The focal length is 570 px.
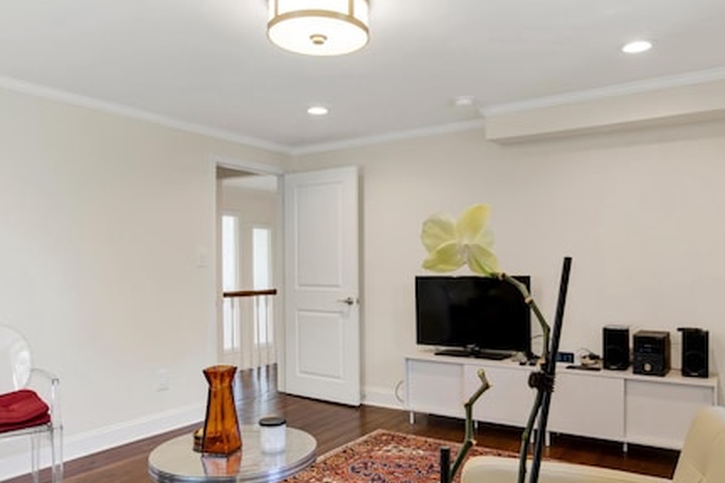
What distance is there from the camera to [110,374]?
391 centimetres

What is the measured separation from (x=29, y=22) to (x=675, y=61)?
3.26 meters

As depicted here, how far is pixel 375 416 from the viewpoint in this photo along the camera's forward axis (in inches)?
179

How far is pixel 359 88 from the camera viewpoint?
365 cm

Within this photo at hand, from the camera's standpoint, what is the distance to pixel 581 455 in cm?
353

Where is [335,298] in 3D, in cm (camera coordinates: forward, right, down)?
(503, -23, 51)

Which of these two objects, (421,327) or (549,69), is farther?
(421,327)

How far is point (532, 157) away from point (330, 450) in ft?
8.29

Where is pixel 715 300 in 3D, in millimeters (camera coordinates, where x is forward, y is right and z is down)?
(3494, 2233, 372)

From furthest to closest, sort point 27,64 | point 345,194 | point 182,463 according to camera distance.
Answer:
point 345,194 → point 27,64 → point 182,463

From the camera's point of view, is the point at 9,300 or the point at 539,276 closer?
the point at 9,300

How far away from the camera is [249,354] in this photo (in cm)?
696

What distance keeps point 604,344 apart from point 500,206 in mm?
1273

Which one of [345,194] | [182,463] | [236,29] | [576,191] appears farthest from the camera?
[345,194]

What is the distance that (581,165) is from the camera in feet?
13.1

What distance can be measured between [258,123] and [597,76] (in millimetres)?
2506

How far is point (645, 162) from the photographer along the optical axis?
3762mm

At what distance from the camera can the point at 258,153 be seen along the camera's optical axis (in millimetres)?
5161

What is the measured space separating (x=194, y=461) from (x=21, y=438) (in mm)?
2084

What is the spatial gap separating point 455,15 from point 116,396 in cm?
324

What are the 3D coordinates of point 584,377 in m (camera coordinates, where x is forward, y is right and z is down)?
(3.60, 1.44, 0.88)

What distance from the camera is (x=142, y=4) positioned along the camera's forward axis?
2.48 metres

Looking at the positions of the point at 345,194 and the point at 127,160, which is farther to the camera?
the point at 345,194
